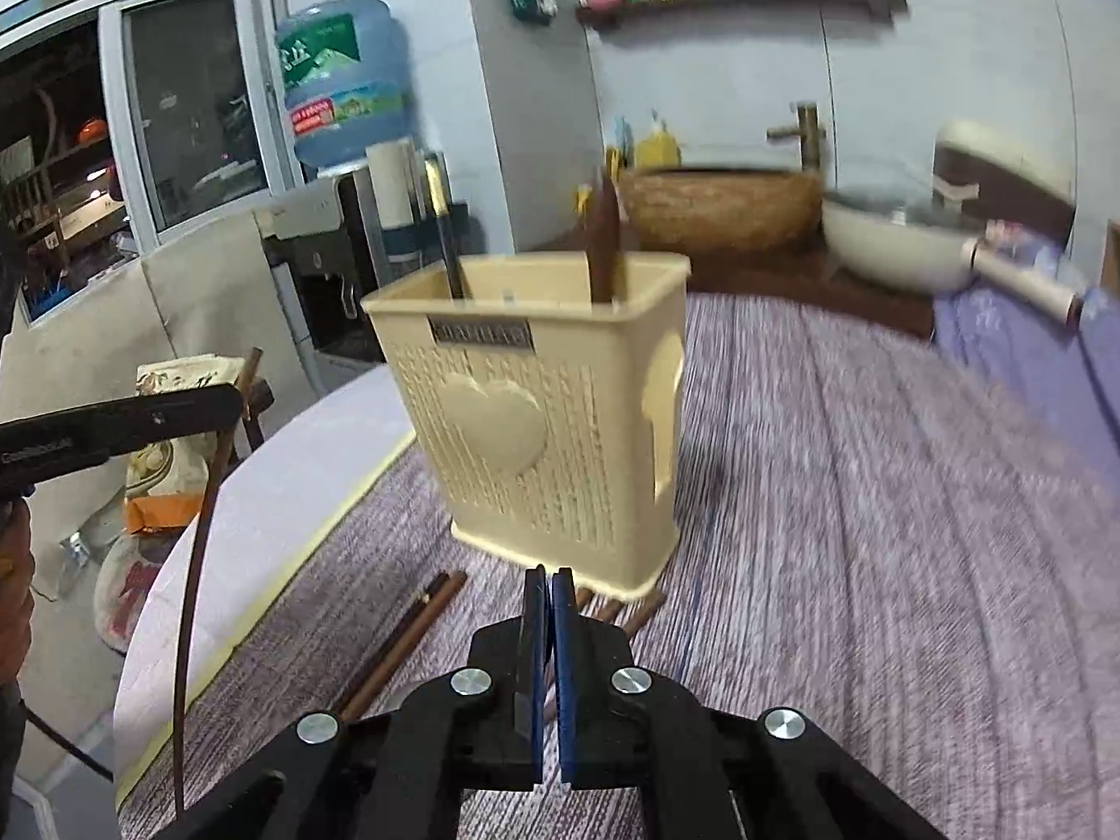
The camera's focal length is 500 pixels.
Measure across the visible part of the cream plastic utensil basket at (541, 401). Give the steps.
True size ≈ 17.0 cm
Opposite edges: (513, 562), (527, 256)
Size in pixels = sqrt((527 - 513)^2 + (562 - 256)^2) = 306 px
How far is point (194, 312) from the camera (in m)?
0.890
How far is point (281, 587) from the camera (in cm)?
29.0
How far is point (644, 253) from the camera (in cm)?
83.4
